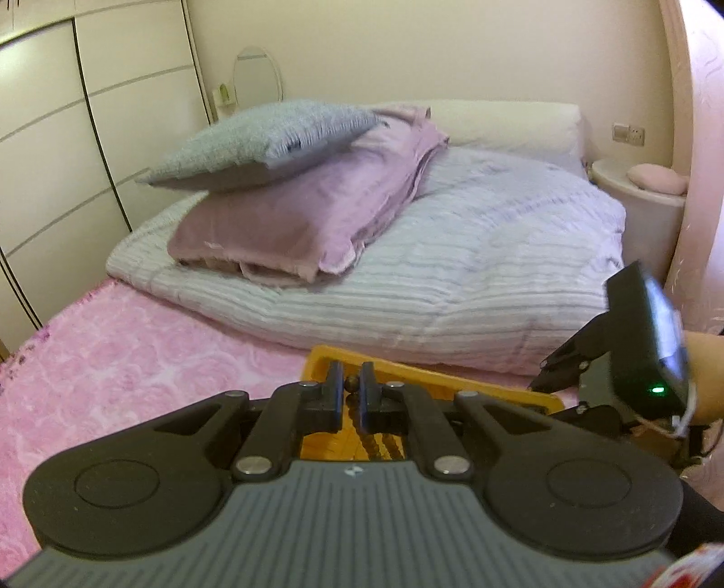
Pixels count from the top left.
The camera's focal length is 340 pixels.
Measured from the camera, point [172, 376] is 22 inches away.
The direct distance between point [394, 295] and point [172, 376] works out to 18 inches.
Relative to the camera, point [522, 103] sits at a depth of 46 inches.
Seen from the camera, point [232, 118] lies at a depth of 23 inches.
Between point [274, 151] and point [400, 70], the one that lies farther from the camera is point [400, 70].
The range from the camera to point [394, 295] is 18 inches.
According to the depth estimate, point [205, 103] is 83 inches from the camera.
